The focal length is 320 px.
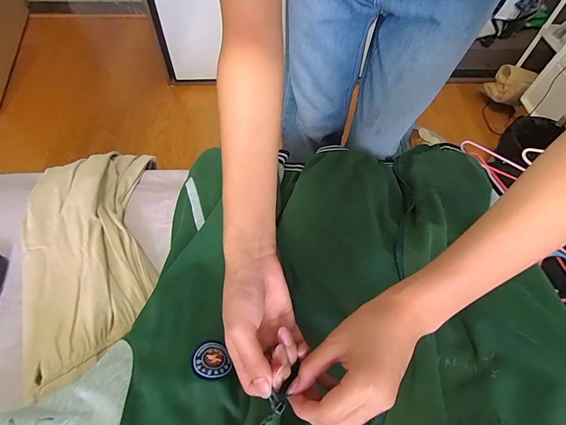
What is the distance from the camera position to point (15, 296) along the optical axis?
1.608 feet

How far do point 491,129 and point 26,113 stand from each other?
1953 mm

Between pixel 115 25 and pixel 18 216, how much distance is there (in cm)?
148.1

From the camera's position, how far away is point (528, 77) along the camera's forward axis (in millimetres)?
1246

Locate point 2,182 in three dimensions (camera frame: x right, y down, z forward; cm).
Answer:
(-53.9, -5.7, 60.6)

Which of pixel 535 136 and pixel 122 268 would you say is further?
pixel 535 136

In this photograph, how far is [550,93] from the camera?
3.654ft

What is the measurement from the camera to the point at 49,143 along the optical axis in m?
1.219

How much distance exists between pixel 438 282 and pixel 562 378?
0.171 metres

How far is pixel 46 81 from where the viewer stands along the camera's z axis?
1.415 meters

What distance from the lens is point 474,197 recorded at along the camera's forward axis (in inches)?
20.37

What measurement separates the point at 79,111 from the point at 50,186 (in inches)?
40.43

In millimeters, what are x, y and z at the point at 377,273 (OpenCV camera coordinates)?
(122, 80, 417)

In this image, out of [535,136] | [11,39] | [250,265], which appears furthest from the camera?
[11,39]

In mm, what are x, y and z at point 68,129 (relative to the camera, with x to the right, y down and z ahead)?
(-878, -339, 1294)

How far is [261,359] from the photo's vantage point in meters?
0.252

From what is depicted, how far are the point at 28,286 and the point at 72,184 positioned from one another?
0.184 m

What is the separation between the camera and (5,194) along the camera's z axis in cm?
58.6

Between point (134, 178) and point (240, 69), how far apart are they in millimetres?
396

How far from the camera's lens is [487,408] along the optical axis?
31.3cm

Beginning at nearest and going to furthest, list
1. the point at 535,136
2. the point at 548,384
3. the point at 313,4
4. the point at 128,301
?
the point at 548,384 < the point at 128,301 < the point at 313,4 < the point at 535,136

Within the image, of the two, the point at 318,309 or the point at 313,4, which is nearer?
the point at 318,309

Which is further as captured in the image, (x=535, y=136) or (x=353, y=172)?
(x=535, y=136)
